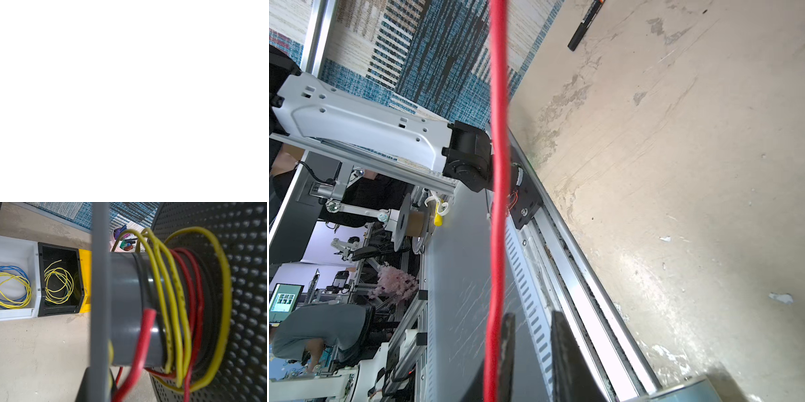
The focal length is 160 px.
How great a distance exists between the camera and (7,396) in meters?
0.321

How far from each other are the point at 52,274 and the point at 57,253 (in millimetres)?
62

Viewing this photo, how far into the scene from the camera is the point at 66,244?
509mm

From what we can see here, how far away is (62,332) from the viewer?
0.440 metres

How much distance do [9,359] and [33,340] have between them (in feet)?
0.211

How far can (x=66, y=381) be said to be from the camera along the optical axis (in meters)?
0.424

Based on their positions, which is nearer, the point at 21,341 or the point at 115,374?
the point at 21,341

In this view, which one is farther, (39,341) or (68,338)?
(68,338)

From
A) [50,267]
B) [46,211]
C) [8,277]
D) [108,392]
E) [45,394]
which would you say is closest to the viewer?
[108,392]

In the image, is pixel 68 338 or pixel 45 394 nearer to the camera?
pixel 45 394

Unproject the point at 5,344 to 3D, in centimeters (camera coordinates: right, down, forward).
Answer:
(-30.9, 9.9, 33.2)

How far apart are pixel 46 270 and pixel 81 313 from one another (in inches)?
6.52

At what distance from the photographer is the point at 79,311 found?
458mm

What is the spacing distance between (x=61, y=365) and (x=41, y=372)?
0.055 m

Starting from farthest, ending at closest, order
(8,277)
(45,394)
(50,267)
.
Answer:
1. (50,267)
2. (45,394)
3. (8,277)

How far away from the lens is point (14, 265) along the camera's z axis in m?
0.367

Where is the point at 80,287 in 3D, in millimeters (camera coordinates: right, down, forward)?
(-155, -39, 431)

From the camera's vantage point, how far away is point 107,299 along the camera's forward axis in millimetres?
44

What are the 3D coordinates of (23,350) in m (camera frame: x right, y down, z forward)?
(-0.278, 0.116, 0.358)

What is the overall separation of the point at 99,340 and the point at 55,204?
611 mm

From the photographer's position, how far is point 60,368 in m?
0.417

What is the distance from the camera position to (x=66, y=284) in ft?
1.491

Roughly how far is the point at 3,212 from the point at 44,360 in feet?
1.378
